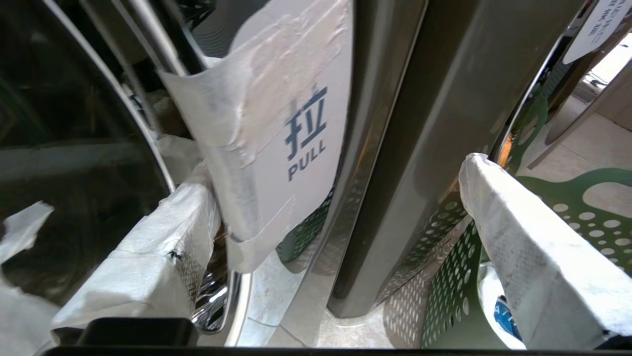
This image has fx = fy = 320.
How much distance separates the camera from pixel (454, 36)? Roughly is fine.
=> Approximately 0.16 metres.
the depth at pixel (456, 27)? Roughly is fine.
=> Approximately 0.16 metres.
